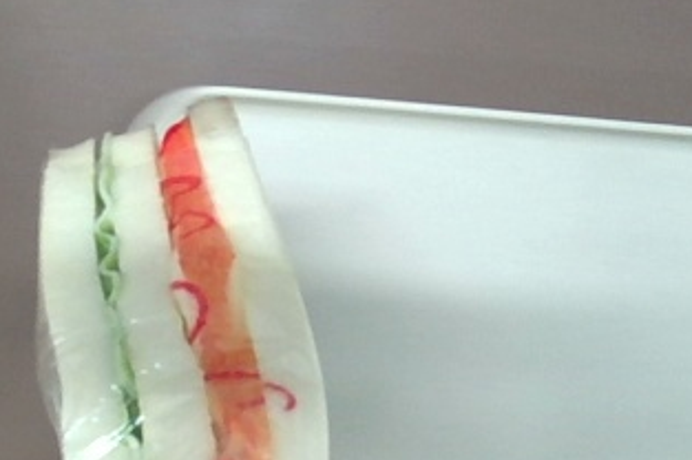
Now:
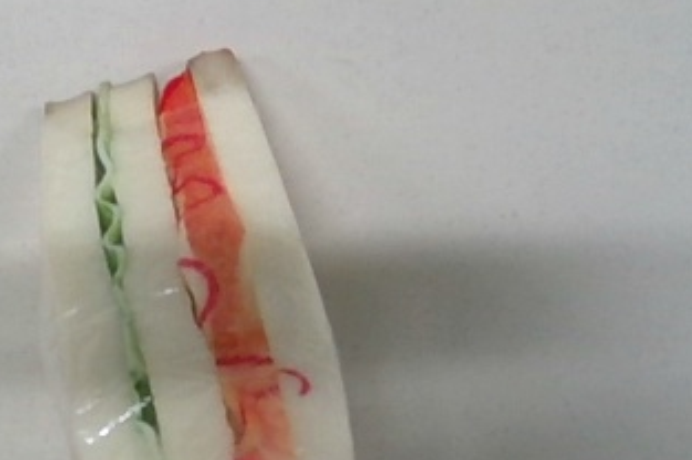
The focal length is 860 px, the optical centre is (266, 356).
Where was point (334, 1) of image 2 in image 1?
[681, 260]
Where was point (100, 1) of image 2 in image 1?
[554, 243]
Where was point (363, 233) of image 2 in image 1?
[668, 387]
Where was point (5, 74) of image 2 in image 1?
[492, 274]
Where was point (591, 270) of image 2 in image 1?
out of view
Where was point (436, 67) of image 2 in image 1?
out of view
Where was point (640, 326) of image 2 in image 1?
out of view
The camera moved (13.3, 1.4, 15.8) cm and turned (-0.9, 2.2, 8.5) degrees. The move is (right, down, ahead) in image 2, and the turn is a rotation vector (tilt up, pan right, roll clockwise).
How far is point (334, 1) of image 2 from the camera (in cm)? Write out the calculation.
Same point in image 1: (681, 260)
Lens distortion: small
Corrected for the turn = (681, 260) rotated by (0.9, -2.2, -8.5) degrees = (623, 191)
Disparity in x = 623 - 334 = 289 px
Pixels from centre = 623 - 266 = 357 px
Depth = (focal length × move right - pixels from centre × move ahead) / disparity = (860 × 13.3 - 357 × 15.8) / 289 = (11438 - 5640.6) / 289 = 5797.4 / 289 = 20.1 cm
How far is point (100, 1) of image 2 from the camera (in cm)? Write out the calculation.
Same point in image 1: (554, 243)
Lens distortion: small
Corrected for the turn = (554, 243) rotated by (0.9, -2.2, -8.5) degrees = (498, 192)
Disparity in x = 498 - 100 = 398 px
Pixels from centre = 498 - 266 = 232 px
Depth = (focal length × move right - pixels from centre × move ahead) / disparity = (860 × 13.3 - 232 × 15.8) / 398 = (11438 - 3665.6) / 398 = 7772.4 / 398 = 19.5 cm
